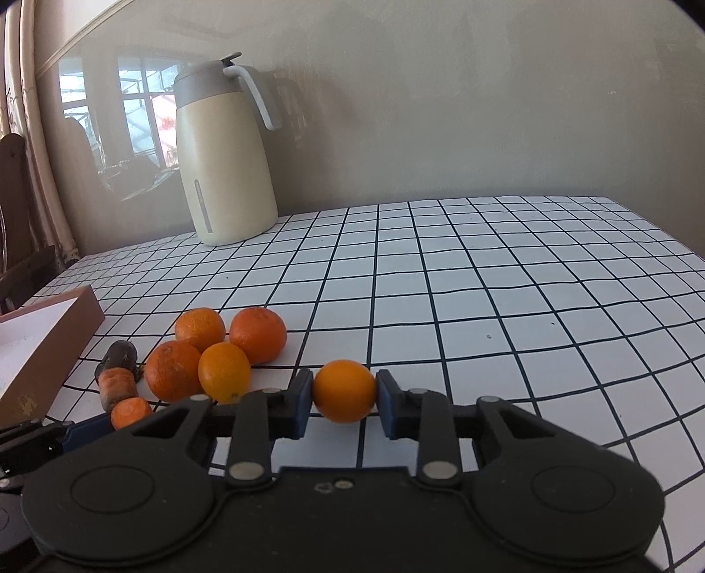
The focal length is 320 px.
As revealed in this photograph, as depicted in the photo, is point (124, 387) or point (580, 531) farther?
point (124, 387)

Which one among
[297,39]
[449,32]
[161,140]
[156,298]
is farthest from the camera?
[161,140]

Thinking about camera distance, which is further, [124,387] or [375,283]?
[375,283]

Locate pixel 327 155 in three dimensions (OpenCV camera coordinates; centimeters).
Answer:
(-2.9, -23.1, 49.6)

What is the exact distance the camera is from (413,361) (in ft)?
0.650

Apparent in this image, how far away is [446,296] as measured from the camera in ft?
0.836

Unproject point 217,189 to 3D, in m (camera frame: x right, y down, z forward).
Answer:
(-0.174, -0.149, 0.405)

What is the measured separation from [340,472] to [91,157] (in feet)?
2.686

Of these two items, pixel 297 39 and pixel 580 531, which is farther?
pixel 297 39

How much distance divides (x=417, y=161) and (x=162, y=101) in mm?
481

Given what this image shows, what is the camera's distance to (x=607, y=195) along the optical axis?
44.3 centimetres

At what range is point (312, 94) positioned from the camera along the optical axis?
44.6 centimetres

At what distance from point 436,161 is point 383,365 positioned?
399 mm

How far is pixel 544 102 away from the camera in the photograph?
392 mm

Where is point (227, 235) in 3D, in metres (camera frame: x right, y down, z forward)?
(-0.166, -0.090, 0.437)

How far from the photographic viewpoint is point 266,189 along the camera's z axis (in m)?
0.449

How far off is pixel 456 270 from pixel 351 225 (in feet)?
0.611

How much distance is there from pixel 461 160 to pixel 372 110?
0.161 metres

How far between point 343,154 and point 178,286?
0.321m

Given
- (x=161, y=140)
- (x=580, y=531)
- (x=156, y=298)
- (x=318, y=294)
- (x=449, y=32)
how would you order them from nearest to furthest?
1. (x=580, y=531)
2. (x=318, y=294)
3. (x=156, y=298)
4. (x=449, y=32)
5. (x=161, y=140)

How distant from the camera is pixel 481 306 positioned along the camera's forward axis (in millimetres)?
234

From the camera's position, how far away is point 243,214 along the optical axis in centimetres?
43.4

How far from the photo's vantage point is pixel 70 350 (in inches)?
9.47
